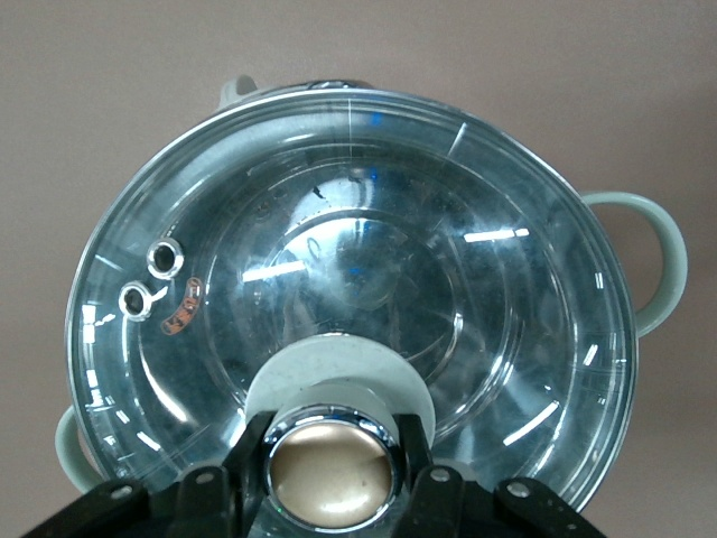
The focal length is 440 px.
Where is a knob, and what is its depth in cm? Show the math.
Pixel: (332, 476)
Endpoints: (270, 474), (391, 474)
Size in pixels = 391 - 270 = 121 px
True size ~ 3.7 cm
Depth = focal length * true size / size in pixels = 440 * 3.7 / 121 = 13.5 cm
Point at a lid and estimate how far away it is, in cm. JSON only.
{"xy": [336, 291], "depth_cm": 20.2}
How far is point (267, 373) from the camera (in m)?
0.16
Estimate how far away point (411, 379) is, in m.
0.16
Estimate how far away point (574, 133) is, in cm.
29.0
